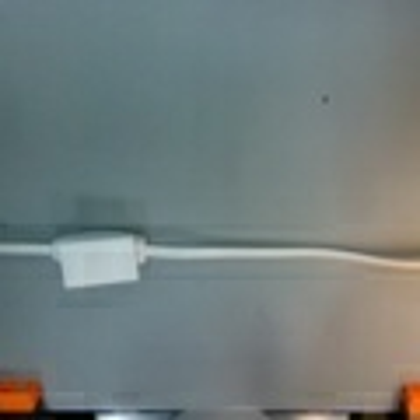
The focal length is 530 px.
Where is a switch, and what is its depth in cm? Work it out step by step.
Pixel: (96, 257)
Edge pixels: (61, 262), (145, 253)
Apparent size = √((145 - 61)² + (262 - 253)²) = 84 px
Physical size ≈ 5.0 cm
Distance = focal length · physical size / apparent size = 530 · 5.0 / 84 = 31.5 cm
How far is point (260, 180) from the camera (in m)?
0.329
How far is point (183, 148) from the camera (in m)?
0.324
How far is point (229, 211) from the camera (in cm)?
33.6
